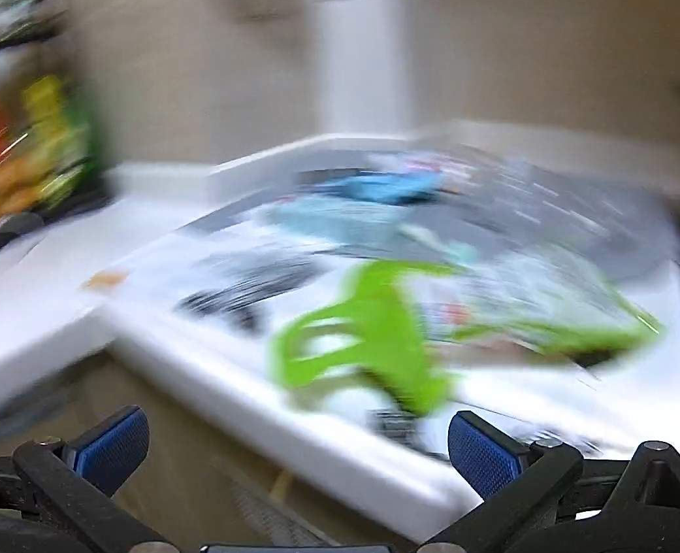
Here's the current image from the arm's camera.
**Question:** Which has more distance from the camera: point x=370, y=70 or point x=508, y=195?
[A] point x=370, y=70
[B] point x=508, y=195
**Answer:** [A] point x=370, y=70

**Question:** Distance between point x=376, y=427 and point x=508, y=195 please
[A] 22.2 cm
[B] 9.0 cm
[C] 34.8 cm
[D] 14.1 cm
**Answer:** [C] 34.8 cm

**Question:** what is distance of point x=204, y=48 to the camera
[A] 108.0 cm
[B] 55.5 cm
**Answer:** [B] 55.5 cm

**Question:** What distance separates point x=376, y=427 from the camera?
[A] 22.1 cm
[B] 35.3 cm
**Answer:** [A] 22.1 cm

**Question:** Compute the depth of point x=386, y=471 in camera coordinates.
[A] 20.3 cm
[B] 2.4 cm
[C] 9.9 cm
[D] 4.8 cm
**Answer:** [A] 20.3 cm

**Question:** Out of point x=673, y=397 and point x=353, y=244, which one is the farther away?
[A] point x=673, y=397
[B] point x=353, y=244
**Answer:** [B] point x=353, y=244

